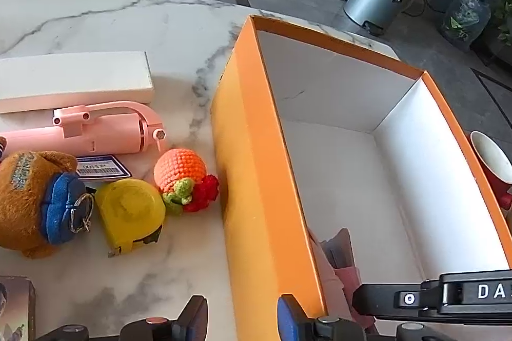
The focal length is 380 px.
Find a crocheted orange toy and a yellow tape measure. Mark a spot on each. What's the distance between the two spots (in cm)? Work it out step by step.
Crocheted orange toy: pixel (183, 177), depth ≈ 28.5 cm
Yellow tape measure: pixel (129, 211), depth ≈ 27.3 cm
Offset in the image plane ≈ 4.6 cm
Depth offset = 28.5 - 27.3 = 1.2 cm
Total distance = √(offset in the image plane² + depth offset²) = √(4.6² + 1.2²) = 4.8 cm
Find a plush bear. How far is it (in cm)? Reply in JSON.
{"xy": [11, 198], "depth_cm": 21.1}
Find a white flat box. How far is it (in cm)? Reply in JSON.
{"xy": [71, 80], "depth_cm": 30.5}
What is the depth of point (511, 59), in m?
2.202
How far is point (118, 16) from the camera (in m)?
0.420
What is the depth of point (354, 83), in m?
0.377
